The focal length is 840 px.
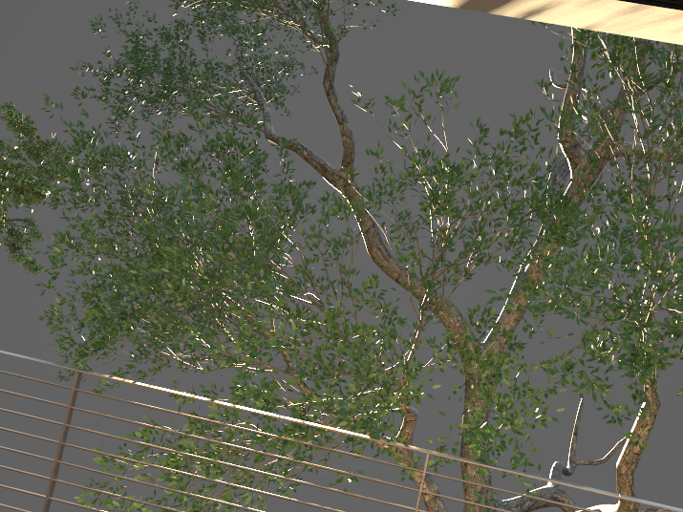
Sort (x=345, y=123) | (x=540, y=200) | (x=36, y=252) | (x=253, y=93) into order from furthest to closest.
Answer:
1. (x=253, y=93)
2. (x=345, y=123)
3. (x=36, y=252)
4. (x=540, y=200)

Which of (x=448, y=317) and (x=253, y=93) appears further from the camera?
(x=253, y=93)

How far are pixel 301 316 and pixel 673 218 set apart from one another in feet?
11.4

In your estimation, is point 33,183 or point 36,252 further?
point 33,183

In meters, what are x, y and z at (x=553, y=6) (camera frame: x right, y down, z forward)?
(0.79, -0.93, 3.07)

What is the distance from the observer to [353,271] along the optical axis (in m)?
7.90

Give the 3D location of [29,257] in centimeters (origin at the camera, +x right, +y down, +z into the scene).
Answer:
(-784, 4, 2255)

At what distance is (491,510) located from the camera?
37.1 ft

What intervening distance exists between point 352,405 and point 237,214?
2.13 m

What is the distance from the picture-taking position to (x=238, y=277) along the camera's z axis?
747cm

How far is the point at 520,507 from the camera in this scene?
11527 millimetres

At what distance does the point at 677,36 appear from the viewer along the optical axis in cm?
314

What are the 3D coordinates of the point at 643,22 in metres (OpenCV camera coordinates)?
(1.12, -0.87, 3.02)

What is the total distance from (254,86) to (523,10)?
372 inches

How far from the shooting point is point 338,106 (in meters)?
10.8

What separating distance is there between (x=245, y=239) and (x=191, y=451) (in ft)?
6.39

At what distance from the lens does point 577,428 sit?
14.4 m

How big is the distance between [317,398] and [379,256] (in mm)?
5838

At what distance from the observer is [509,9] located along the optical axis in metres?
3.30

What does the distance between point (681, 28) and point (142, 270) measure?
5883 millimetres

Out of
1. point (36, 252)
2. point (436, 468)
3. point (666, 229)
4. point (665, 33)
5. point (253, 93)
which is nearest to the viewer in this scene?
point (665, 33)

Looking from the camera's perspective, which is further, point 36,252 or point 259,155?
point 259,155

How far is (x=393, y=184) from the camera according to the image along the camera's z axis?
6644 millimetres
